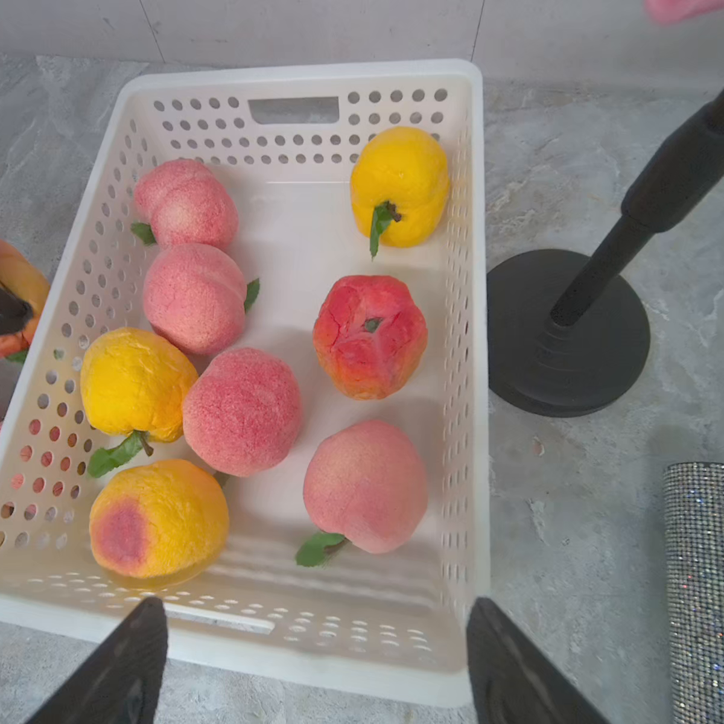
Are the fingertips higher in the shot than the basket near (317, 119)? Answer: No.
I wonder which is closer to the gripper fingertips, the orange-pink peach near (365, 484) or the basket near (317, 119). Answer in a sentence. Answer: Looking at the orange-pink peach near (365, 484) and the basket, the one closer to the robot's fingers is the orange-pink peach.
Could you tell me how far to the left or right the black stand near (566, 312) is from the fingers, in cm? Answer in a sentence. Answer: The arm's lateral step to align the jaws with the black stand near (566, 312) is 15.5 cm to the right.
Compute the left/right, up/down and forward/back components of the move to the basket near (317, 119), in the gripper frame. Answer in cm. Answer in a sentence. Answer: Move 0.1 cm to the left, 11.7 cm up and 30.4 cm forward.
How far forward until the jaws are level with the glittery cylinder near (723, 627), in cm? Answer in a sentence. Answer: Projected onto the approach axis, the distance from the fingertips to the glittery cylinder comes to 6.3 cm.
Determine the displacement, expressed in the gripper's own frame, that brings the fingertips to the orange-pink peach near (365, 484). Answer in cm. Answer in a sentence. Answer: Shift 2.4 cm to the right, 4.7 cm down and 10.0 cm forward.
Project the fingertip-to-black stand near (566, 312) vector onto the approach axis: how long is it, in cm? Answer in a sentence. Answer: In the gripper's forward direction, the gap from the tips to the black stand near (566, 312) measures 18.2 cm.
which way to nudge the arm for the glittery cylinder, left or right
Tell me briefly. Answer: The glittery cylinder lies to the gripper's right.
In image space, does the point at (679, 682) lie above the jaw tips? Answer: No.
